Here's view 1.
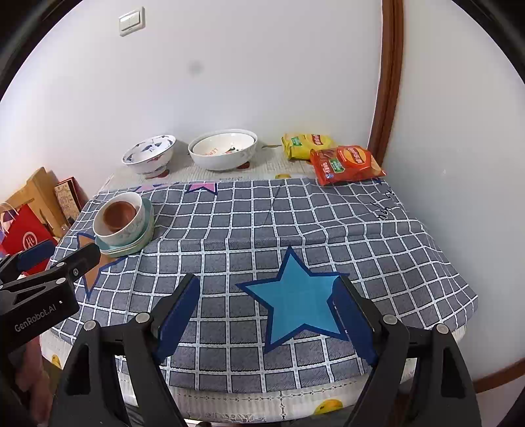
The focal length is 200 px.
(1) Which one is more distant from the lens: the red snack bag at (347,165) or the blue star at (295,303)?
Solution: Depth comparison of the red snack bag at (347,165) and the blue star at (295,303): the farther is the red snack bag.
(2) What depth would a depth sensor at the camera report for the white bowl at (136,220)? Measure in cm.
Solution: The white bowl at (136,220) sits 31.3 cm from the camera.
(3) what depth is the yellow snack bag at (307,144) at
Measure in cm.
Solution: The yellow snack bag at (307,144) has a depth from the camera of 54.9 cm.
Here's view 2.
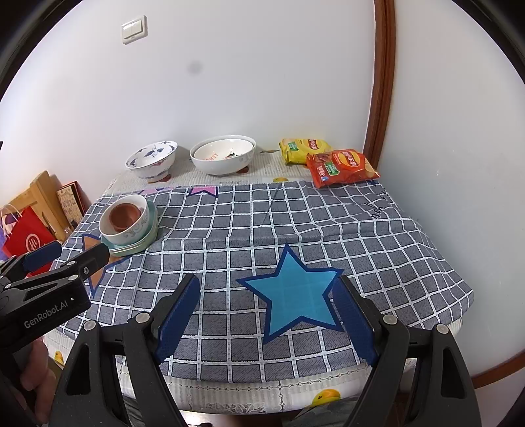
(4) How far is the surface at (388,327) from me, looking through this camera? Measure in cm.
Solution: The camera depth at the surface at (388,327) is 6.7 cm.
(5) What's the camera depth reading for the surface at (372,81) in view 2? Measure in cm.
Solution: Seen from the camera, the surface at (372,81) in view 2 lies at a depth of 51.8 cm.
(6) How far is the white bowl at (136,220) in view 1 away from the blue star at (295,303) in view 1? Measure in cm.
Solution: The vector from the white bowl at (136,220) in view 1 to the blue star at (295,303) in view 1 has a length of 30.9 cm.
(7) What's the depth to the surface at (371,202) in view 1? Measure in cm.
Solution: The surface at (371,202) in view 1 appears at a camera distance of 43.6 cm.
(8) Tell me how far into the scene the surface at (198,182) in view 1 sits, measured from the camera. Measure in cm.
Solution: The camera is separated from the surface at (198,182) in view 1 by 47.6 cm.
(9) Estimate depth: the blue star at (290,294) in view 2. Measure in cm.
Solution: The blue star at (290,294) in view 2 sits 30.1 cm from the camera.
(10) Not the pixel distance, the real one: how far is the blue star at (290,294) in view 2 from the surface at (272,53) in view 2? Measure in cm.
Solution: The blue star at (290,294) in view 2 and the surface at (272,53) in view 2 sit about 65.3 cm from each other.
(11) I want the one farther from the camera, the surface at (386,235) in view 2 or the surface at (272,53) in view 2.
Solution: Of the surface at (386,235) in view 2 and the surface at (272,53) in view 2, the more distant from the viewpoint is the surface at (272,53) in view 2.
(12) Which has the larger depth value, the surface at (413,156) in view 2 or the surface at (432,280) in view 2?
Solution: Measured from the camera, the farther of the surface at (413,156) in view 2 and the surface at (432,280) in view 2 is the surface at (413,156) in view 2.
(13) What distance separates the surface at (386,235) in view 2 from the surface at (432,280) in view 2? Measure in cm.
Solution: The segment joining the surface at (386,235) in view 2 and the surface at (432,280) in view 2 has a length of 14.3 cm.
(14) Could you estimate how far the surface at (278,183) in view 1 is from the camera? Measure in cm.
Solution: The camera sees the surface at (278,183) in view 1 at a depth of 47.6 cm.
